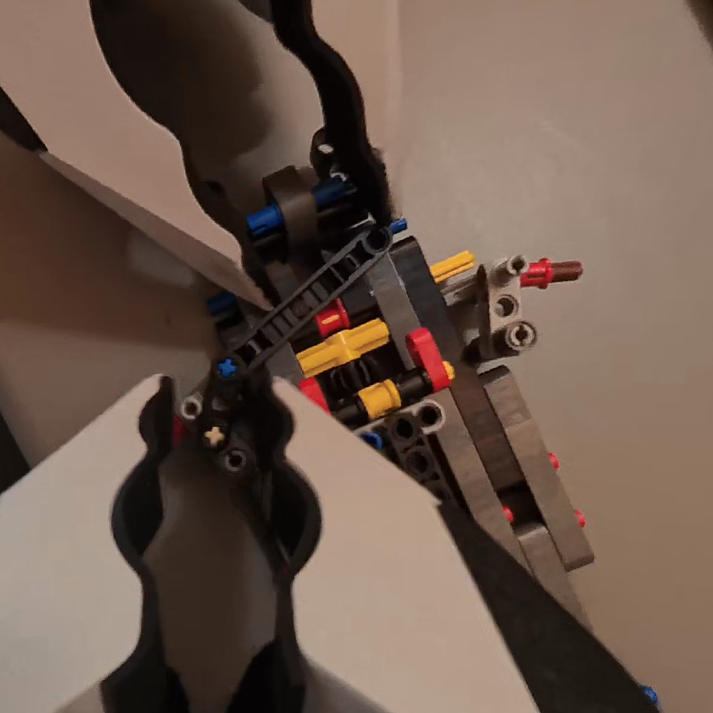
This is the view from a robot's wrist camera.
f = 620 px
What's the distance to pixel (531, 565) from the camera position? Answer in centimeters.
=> I'd estimate 16.2 centimeters.
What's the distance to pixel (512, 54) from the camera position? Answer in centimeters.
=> I'd estimate 19.8 centimeters.
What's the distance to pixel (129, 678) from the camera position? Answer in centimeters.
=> I'd estimate 6.1 centimeters.
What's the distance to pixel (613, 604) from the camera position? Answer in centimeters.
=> I'd estimate 17.6 centimeters.
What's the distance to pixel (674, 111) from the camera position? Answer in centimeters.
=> I'd estimate 20.4 centimeters.
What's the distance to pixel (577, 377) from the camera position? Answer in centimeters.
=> I'd estimate 18.6 centimeters.
